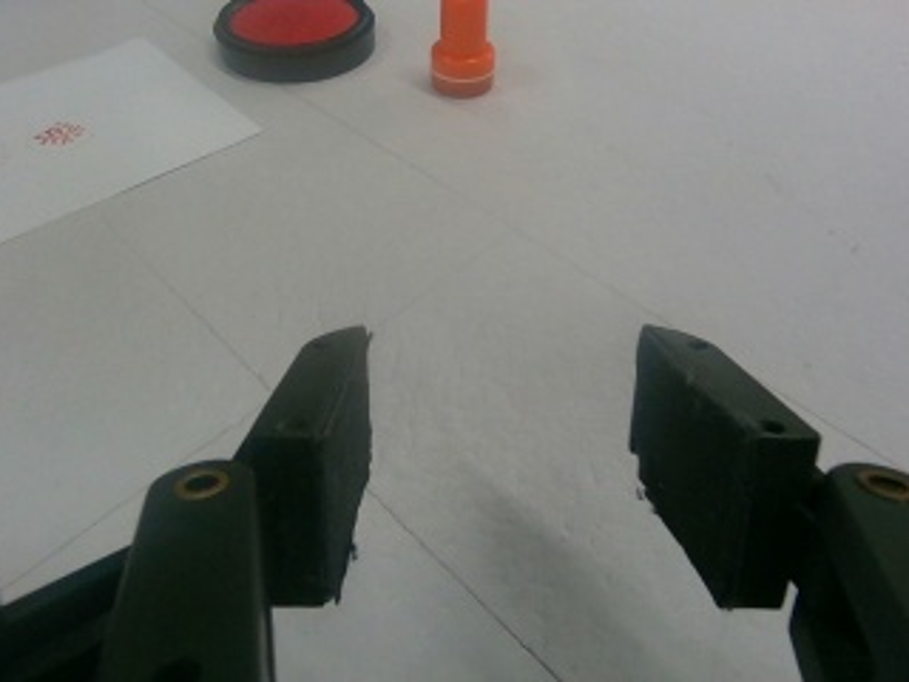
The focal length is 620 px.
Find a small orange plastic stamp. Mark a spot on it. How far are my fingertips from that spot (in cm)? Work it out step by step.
Where the fingertips would meet: at (496, 376), depth ≈ 11.2 cm
Small orange plastic stamp: at (464, 49), depth ≈ 23.9 cm
Forward = object depth − fingertip depth = 23.9 − 11.2 = 12.7 cm
Right of the fingertips ≈ -0.2 cm
Down from the fingertips ≈ -11.9 cm
Straight-line distance = √(forward² + right² + down²) = √(12.7² + (-0.2)² + (-11.9)²) = 17.4 cm
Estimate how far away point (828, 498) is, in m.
0.066
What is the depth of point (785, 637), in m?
0.123
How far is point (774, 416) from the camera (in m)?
0.072
